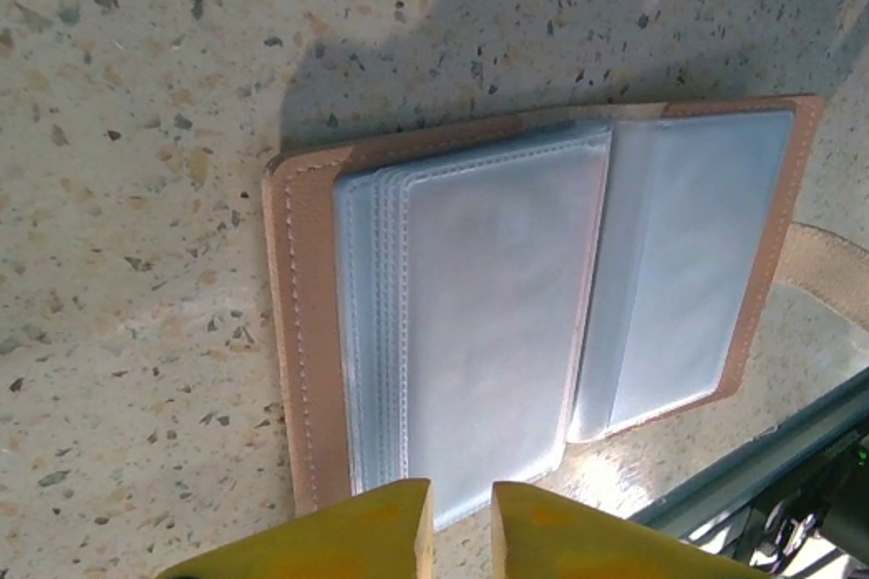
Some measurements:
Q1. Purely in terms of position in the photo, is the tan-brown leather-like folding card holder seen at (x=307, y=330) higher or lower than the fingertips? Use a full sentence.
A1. The tan-brown leather-like folding card holder seen at (x=307, y=330) is higher in the photo.

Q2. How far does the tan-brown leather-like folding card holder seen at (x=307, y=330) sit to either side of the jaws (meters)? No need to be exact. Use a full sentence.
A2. Measured left/right from the fingertips, the tan-brown leather-like folding card holder seen at (x=307, y=330) sits 0.03 meters left.

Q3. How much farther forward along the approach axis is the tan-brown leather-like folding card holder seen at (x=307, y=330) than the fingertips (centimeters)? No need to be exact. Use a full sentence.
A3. Depth-wise, along the approach, the tan-brown leather-like folding card holder seen at (x=307, y=330) lies in front of the fingers by 4 centimeters.

